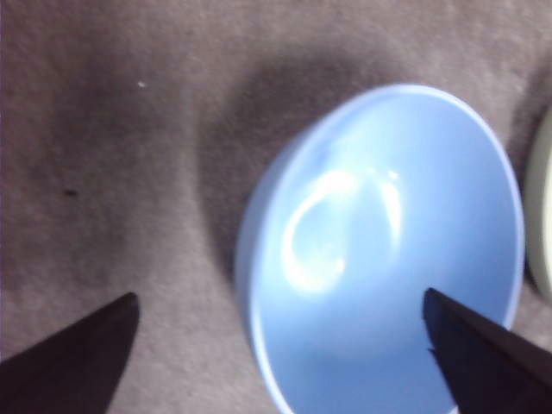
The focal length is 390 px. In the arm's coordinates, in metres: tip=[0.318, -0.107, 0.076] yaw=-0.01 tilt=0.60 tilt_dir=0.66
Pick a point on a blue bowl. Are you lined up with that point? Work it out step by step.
Blue bowl: at (390, 203)
Spot straight below the gripper: (226, 275)
Offset right in the picture ≈ 0.086 m
Offset up in the picture ≈ 0.032 m
Picture right, in the arm's axes = (cos(yaw), sin(yaw)) = (cos(-0.01), sin(-0.01)) = (1.000, -0.010)
Picture up, in the arm's axes = (-sin(yaw), cos(yaw)) = (0.010, 1.000)
Move = offset right × picture right + offset up × picture up = 0.086 × (1.000, -0.010) + 0.032 × (0.010, 1.000) = (0.086, 0.031) m
New position = tip + move = (0.318, -0.107) + (0.086, 0.031) = (0.404, -0.076) m
Length of the move = √(0.086² + 0.031²) = 0.091 m
Lined up (within 0.02 m)? 0.091 ≥ 0.02, so no
